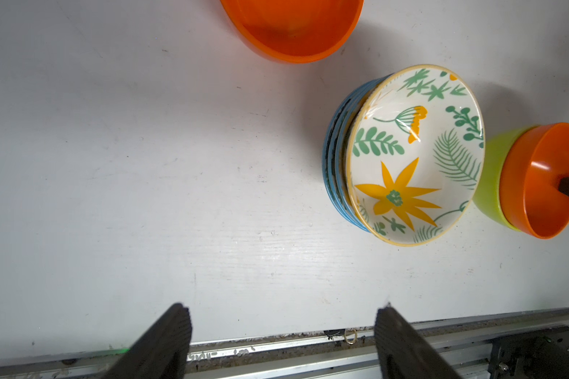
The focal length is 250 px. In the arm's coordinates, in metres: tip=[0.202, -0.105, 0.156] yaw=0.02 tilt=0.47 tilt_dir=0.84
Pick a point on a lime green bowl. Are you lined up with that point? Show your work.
Lime green bowl: pixel (486, 197)
Spot straight below the gripper: (235, 215)
Gap right in the picture: about 0.266 m
Gap up in the picture: about 0.008 m
Picture right, in the arm's axes = (cos(yaw), sin(yaw)) = (cos(0.02), sin(0.02)) = (1.000, 0.020)
Picture up, in the arm's axes = (-sin(yaw), cos(yaw)) = (-0.020, 1.000)
Move = gap right * picture right + gap up * picture up = 0.266 * (1.000, 0.020) + 0.008 * (-0.020, 1.000) = (0.266, 0.013) m
New position = tip + move = (0.202, -0.105) + (0.266, 0.013) = (0.468, -0.092) m
Length of the move = sqrt(0.266^2 + 0.013^2) = 0.266 m
Lined up (within 0.02 m)? 0.266 >= 0.02, so no
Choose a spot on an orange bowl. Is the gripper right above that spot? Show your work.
Orange bowl: pixel (293, 8)
Spot straight below the gripper: (235, 215)
Gap right in the picture: about 0.052 m
Gap up in the picture: about 0.173 m
Picture right, in the arm's axes = (cos(yaw), sin(yaw)) = (cos(0.02), sin(0.02)) = (1.000, 0.020)
Picture up, in the arm's axes = (-sin(yaw), cos(yaw)) = (-0.020, 1.000)
Move = gap right * picture right + gap up * picture up = 0.052 * (1.000, 0.020) + 0.173 * (-0.020, 1.000) = (0.049, 0.174) m
New position = tip + move = (0.202, -0.105) + (0.049, 0.174) = (0.251, 0.069) m
Length of the move = sqrt(0.049^2 + 0.174^2) = 0.181 m
Lined up (within 0.02 m)? 0.181 >= 0.02, so no
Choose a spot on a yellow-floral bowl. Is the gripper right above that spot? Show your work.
Yellow-floral bowl: pixel (416, 144)
Spot straight below the gripper: (235, 215)
Gap right in the picture: about 0.155 m
Gap up in the picture: about 0.062 m
Picture right, in the arm's axes = (cos(yaw), sin(yaw)) = (cos(0.02), sin(0.02)) = (1.000, 0.020)
Picture up, in the arm's axes = (-sin(yaw), cos(yaw)) = (-0.020, 1.000)
Move = gap right * picture right + gap up * picture up = 0.155 * (1.000, 0.020) + 0.062 * (-0.020, 1.000) = (0.154, 0.065) m
New position = tip + move = (0.202, -0.105) + (0.154, 0.065) = (0.356, -0.040) m
Length of the move = sqrt(0.154^2 + 0.065^2) = 0.167 m
Lined up (within 0.02 m)? 0.167 >= 0.02, so no
